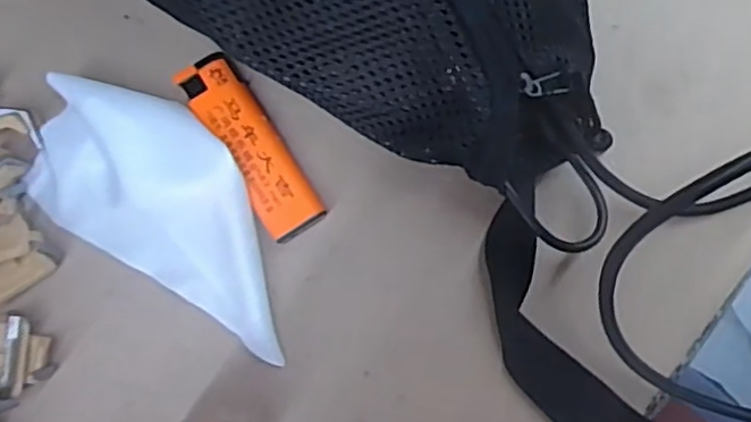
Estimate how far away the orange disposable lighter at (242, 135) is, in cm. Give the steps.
Endpoints: (196, 61), (301, 229)
Actual size ~ 8.1 cm
Apparent size = sqrt((301 - 196)**2 + (229 - 61)**2) = 198 px
Focal length ~ 730 px
Depth = focal length * actual size / apparent size = 730 * 8.1 / 198 = 29.9 cm
